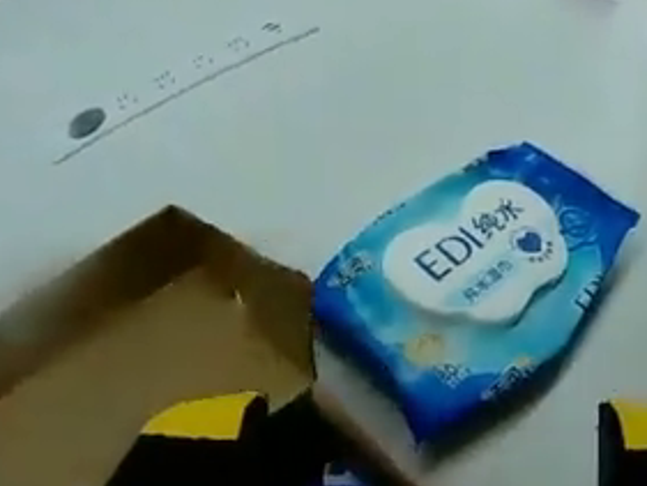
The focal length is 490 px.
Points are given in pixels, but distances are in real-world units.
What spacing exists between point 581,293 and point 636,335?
0.202ft

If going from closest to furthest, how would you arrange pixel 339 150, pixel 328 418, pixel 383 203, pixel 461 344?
pixel 328 418, pixel 461 344, pixel 383 203, pixel 339 150

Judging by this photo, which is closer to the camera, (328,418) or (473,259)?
(328,418)

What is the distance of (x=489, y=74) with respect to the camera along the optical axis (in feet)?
1.307

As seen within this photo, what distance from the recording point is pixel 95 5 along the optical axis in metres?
0.569

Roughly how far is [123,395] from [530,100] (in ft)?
1.235

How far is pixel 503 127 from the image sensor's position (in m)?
0.357

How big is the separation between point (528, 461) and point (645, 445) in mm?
160

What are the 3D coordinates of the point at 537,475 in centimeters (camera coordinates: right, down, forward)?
(10.1, 12.3, 21.1)

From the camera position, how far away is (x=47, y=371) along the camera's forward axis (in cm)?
25.2

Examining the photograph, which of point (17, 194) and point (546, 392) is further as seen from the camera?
point (17, 194)

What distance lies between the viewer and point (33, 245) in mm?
332

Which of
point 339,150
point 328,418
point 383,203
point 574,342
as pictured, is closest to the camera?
point 328,418

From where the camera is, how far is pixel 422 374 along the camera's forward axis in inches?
8.37

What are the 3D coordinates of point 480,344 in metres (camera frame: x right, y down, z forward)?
(0.072, 0.049, 0.218)

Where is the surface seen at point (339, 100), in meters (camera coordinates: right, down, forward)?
(0.011, -0.118, 0.392)

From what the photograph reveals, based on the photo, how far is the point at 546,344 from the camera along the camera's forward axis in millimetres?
215

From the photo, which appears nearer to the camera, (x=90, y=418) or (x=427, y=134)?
(x=90, y=418)

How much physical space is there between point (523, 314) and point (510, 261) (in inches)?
1.17

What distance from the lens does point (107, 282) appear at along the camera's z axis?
0.887 feet

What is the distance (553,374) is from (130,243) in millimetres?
251

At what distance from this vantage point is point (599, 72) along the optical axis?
393 millimetres

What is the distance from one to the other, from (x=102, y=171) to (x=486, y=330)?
0.315m
